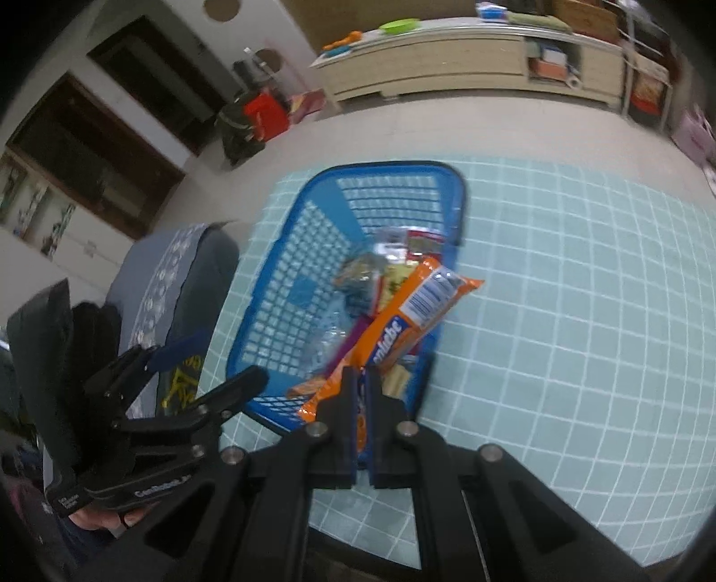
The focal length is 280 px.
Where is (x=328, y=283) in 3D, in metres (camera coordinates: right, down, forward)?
(-0.039, -0.027, 0.339)

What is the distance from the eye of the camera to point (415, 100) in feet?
3.780

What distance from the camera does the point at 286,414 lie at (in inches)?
7.98

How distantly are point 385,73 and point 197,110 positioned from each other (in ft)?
9.607

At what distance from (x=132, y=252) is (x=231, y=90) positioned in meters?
2.609

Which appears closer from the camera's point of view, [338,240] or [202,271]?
[338,240]

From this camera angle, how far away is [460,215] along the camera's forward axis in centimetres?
19.6

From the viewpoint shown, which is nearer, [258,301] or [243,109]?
[258,301]

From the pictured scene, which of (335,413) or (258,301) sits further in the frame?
(258,301)

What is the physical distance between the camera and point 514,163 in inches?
12.96

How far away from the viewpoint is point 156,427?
93mm

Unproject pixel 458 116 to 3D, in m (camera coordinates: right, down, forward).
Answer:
(0.457, -0.878, 0.999)

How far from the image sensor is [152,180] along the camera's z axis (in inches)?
85.32

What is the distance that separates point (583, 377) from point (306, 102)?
2084 millimetres

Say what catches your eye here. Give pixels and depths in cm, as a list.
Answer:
- long orange snack packet (403, 323): 12.5 cm

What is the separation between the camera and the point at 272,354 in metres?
0.273

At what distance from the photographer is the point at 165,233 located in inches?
29.43

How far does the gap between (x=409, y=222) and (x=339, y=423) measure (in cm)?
26.8
